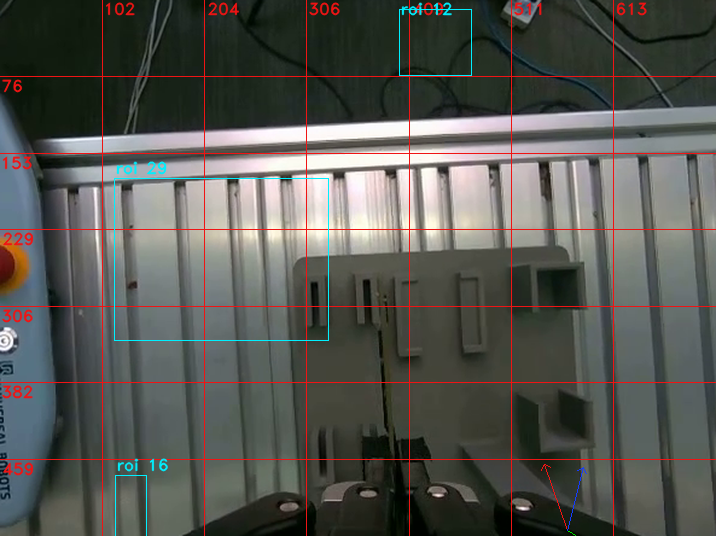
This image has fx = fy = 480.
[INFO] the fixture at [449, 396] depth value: 13.8 inches
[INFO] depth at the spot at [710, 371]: 14.4 inches
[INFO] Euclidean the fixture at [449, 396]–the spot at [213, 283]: 7.6 inches
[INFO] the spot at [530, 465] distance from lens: 13.8 inches
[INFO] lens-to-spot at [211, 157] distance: 14.3 inches
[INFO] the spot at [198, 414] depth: 13.8 inches
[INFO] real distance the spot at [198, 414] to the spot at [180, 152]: 7.7 inches
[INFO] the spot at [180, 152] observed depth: 14.2 inches
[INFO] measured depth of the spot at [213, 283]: 14.1 inches
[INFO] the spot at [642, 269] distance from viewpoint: 14.4 inches
